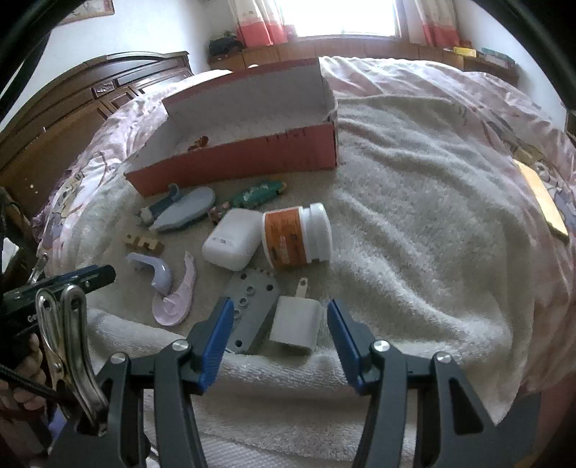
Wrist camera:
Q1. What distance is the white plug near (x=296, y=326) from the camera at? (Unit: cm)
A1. 12.0 cm

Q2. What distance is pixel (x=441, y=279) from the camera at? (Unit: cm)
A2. 12.8 cm

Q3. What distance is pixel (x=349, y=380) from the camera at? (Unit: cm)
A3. 7.2 cm

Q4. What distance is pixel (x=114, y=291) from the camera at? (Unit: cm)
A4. 19.6 cm

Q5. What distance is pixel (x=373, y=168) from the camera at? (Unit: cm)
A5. 20.0 cm

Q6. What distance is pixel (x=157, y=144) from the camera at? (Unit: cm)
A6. 30.0 cm

